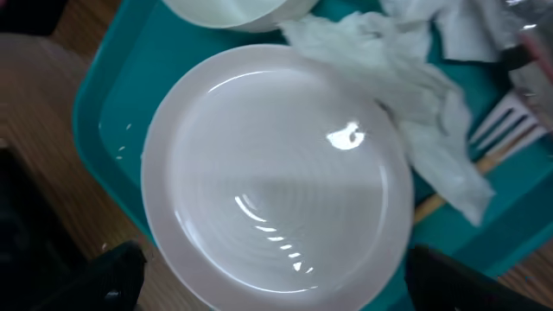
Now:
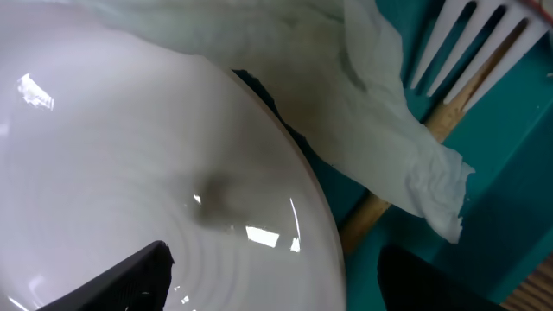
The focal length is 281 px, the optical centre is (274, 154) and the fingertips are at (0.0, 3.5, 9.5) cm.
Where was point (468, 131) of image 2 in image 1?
[498, 174]
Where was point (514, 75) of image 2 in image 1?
[529, 151]
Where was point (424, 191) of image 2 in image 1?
[464, 197]
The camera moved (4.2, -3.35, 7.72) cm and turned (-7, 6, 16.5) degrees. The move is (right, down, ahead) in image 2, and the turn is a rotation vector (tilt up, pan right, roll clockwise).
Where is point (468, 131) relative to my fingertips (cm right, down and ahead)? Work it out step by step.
Same point in image 1: (498, 174)
Lens distortion: small
Corrected for the turn = (498, 174) rotated by (7, -6, -16.5) degrees = (448, 83)
Parallax in y = 83 - 131 = -48 px
Pixels from centre = 83 - 154 = -71 px
Depth = (focal length * move down - pixels from centre * move ahead) / parallax = (281 * (-3.35) - (-71) * 7.72) / (-48) = (-941.35 - (-548.12)) / (-48) = -393.23 / (-48) = 8.2 cm
Right of the camera = (x - centre x) * depth / focal length = (468 - 274) * 8.2 / 281 = 5.7 cm
Down from the camera = (y - centre y) * depth / focal length = (131 - 154) * 8.2 / 281 = -0.7 cm
Offset = (right, down, depth) - fingertips = (5.7, -0.7, 8.2) - (0.0, 3.5, 9.5) = (5.7, -4.2, -1.3) cm
Between the fingers? no
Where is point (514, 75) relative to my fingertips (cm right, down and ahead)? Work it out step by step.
Same point in image 1: (529, 151)
Lens distortion: small
Corrected for the turn = (529, 151) rotated by (7, -6, -16.5) degrees = (470, 54)
Parallax in x = 470 - 514 = -44 px
Pixels from centre = 470 - 274 = 196 px
Depth = (focal length * move right - pixels from centre * move ahead) / parallax = (281 * 4.2 - 196 * 7.72) / (-44) = (1180.2 - 1513.12) / (-44) = -332.92 / (-44) = 7.6 cm
Right of the camera = (x - centre x) * depth / focal length = (514 - 274) * 7.6 / 281 = 6.5 cm
Down from the camera = (y - centre y) * depth / focal length = (75 - 154) * 7.6 / 281 = -2.1 cm
Offset = (right, down, depth) - fingertips = (6.5, -2.1, 7.6) - (0.0, 3.5, 9.5) = (6.5, -5.6, -1.9) cm
Between the fingers? no
